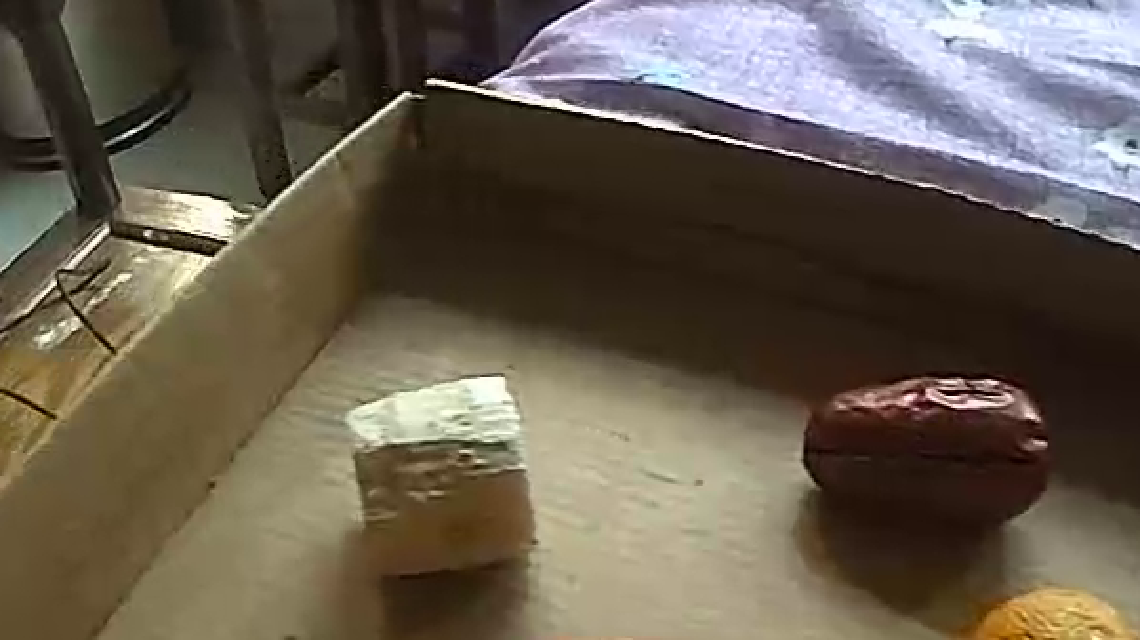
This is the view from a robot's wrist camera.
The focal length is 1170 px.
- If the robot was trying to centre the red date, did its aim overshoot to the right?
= no
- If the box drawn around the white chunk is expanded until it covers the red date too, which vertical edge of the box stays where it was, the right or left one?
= left
